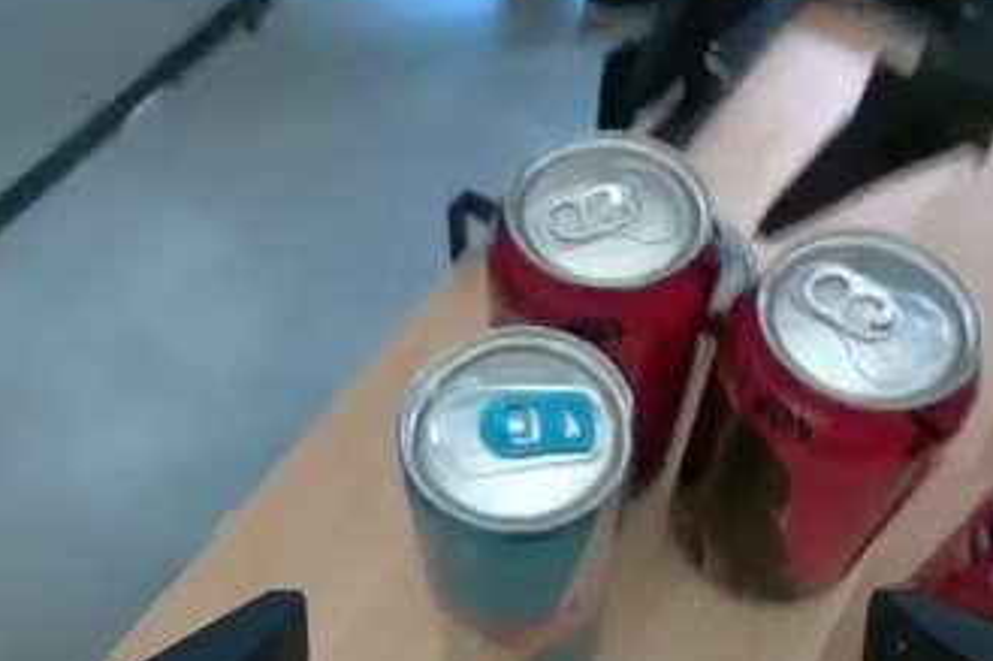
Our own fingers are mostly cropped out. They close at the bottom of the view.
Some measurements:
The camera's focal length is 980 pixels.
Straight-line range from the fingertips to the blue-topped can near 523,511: 3.7 inches.
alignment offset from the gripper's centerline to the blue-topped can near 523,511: 0.1 inches to the left, then 0.9 inches down.
